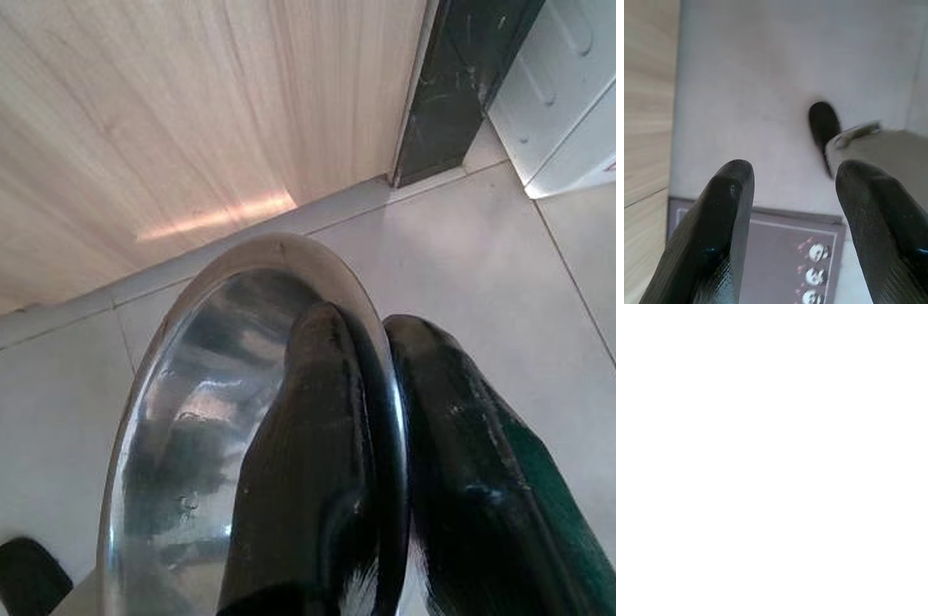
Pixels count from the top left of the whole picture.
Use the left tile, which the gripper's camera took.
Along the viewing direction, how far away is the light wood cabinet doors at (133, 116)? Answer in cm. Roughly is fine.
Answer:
40cm.
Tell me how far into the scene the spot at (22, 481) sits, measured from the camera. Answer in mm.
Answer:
666mm.
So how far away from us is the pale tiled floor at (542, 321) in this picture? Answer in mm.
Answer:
665mm.
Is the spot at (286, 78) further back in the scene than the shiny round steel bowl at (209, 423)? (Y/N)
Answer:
Y.
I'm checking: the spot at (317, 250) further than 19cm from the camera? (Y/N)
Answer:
N.
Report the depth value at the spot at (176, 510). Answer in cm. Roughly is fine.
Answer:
17cm.
